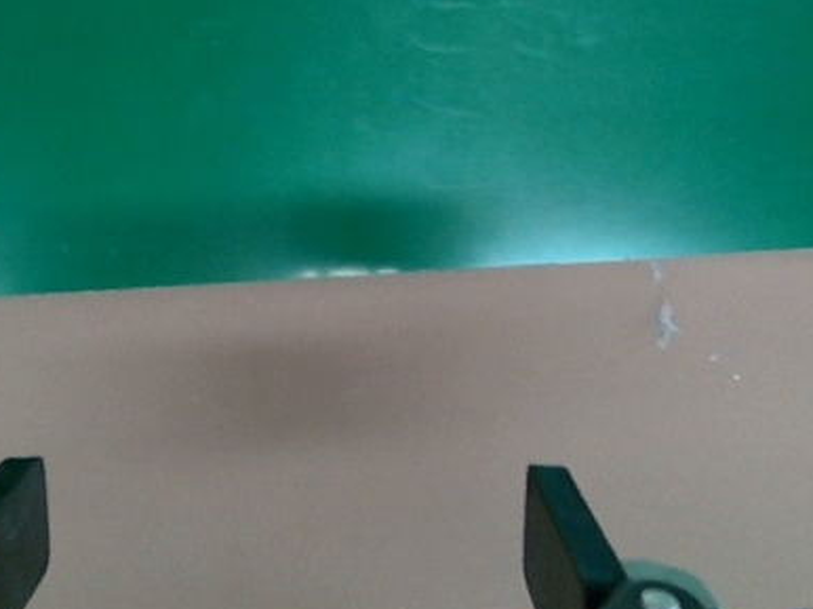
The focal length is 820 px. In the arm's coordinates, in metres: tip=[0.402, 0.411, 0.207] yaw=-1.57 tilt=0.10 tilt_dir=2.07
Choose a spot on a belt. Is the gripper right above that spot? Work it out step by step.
Belt: pixel (468, 60)
Where the gripper would land: (359, 242)
Error right in the image ≈ 0.044 m
Error up in the image ≈ 0.083 m
Image right, in the arm's axes = (cos(yaw), sin(yaw)) = (cos(-1.57), sin(-1.57)) = (0.001, -1.000)
Image up, in the arm's axes = (-sin(yaw), cos(yaw)) = (1.000, 0.001)
Move = error right × image right + error up × image up = 0.044 × (0.001, -1.000) + 0.083 × (1.000, 0.001) = (0.083, -0.044) m
New position = tip + move = (0.402, 0.411) + (0.083, -0.044) = (0.485, 0.367) m
Distance to move = √(0.083² + (-0.044)²) = 0.094 m
Lined up (within 0.02 m)? 0.094 ≥ 0.02, so no
